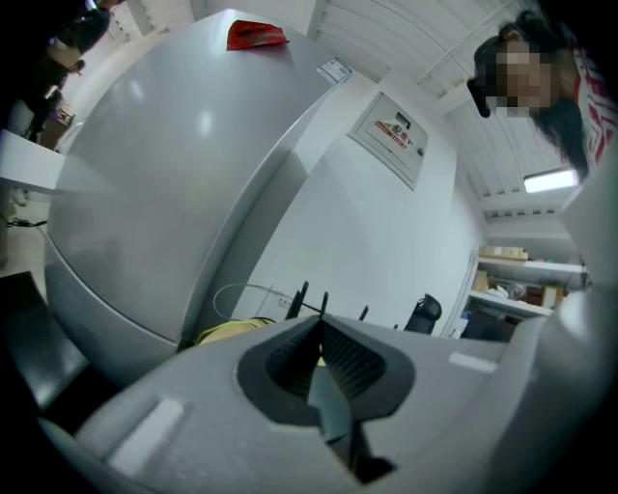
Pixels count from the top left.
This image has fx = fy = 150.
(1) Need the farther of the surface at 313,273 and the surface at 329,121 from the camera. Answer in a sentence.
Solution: The surface at 329,121 sits farther back.
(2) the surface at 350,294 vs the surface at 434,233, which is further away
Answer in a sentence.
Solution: The surface at 434,233 is the farther one.
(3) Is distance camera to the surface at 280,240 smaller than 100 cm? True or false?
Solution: True.
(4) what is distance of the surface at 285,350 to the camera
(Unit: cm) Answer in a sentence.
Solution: Its depth is about 6.6 cm.
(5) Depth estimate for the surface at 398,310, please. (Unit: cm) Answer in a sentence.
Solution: The camera is 64.5 cm from the surface at 398,310.
